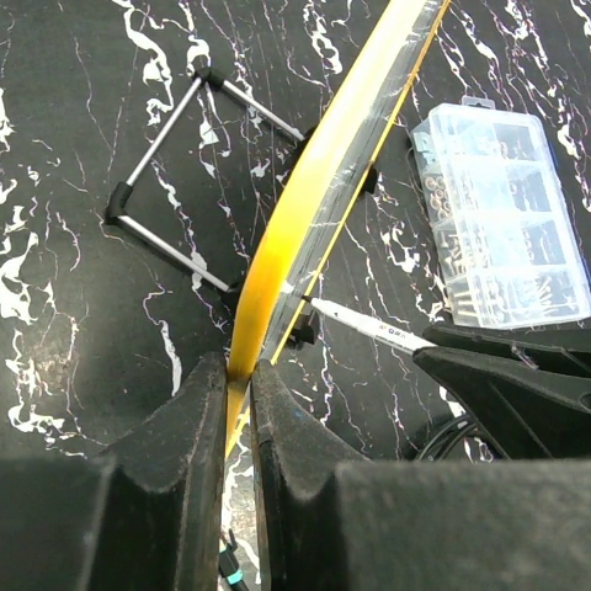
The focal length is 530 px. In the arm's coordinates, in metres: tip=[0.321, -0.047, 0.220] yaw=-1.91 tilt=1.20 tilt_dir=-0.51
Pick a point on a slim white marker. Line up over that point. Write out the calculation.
Slim white marker: pixel (394, 337)
Where the gripper would land: (103, 413)
Error right in the picture ≈ 0.128 m
Error up in the picture ≈ 0.037 m
Picture right, in the arm's axes = (cos(yaw), sin(yaw)) = (cos(-1.91), sin(-1.91)) = (-0.333, -0.943)
Picture up, in the arm's axes = (-sin(yaw), cos(yaw)) = (0.943, -0.333)
Move = error right * picture right + error up * picture up = 0.128 * (-0.333, -0.943) + 0.037 * (0.943, -0.333) = (-0.008, -0.133) m
Goal = tip + move = (0.321, -0.047) + (-0.008, -0.133) = (0.313, -0.180) m
Length of the move = sqrt((-0.008)^2 + (-0.133)^2) = 0.133 m
Lined up before the move (within 0.02 m)? 0.133 >= 0.02, so no
